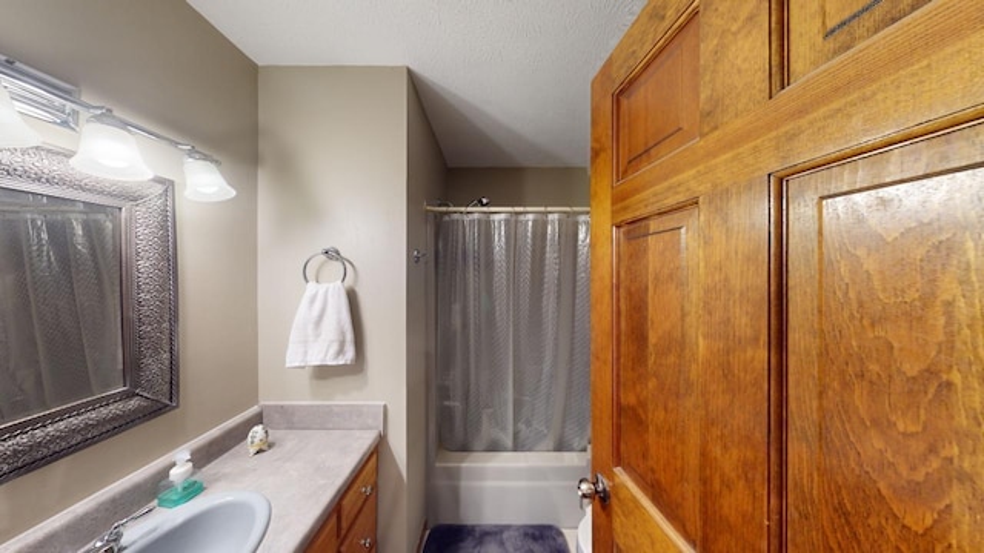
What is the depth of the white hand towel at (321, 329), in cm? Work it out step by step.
Edges: (319, 283), (319, 366)
Real size ≈ 34.2 cm
Apparent size = 366 − 283 = 83 px
Focal length ≈ 330 px
Depth = focal length × real size ÷ apparent size = 330 × 34.2 ÷ 83 = 136.0 cm
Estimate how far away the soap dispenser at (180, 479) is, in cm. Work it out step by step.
Edges: (156, 504), (203, 484)
Real size ≈ 14.9 cm
Apparent size = √((203 − 156)² + (504 − 484)²) = 51 px
Depth = focal length × real size ÷ apparent size = 330 × 14.9 ÷ 51 = 96.4 cm
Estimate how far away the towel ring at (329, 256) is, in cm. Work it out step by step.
Edges: (302, 264), (351, 264)
Real size ≈ 21.1 cm
Apparent size = 351 − 302 = 49 px
Depth = focal length × real size ÷ apparent size = 330 × 21.1 ÷ 49 = 142.1 cm
